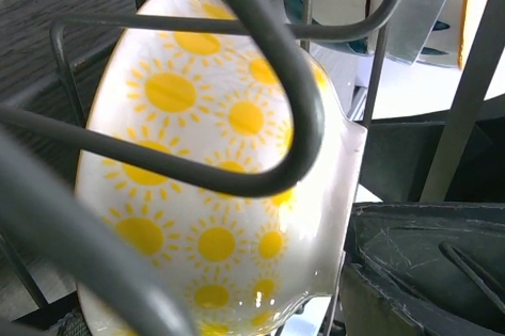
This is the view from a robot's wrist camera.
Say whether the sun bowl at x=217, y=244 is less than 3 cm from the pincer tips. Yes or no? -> no
